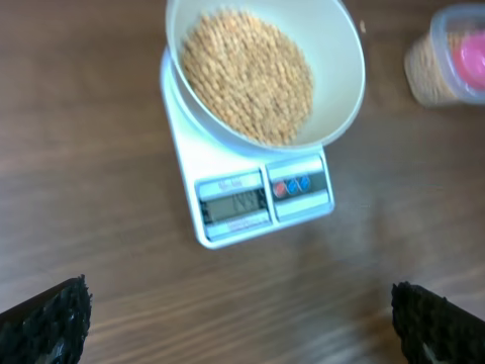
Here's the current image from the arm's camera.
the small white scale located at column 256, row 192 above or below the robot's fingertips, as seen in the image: above
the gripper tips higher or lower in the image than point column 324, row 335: higher
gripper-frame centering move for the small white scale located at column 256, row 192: 0.6 cm right; 7.5 cm down
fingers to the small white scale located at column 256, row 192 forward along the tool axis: 20.9 cm
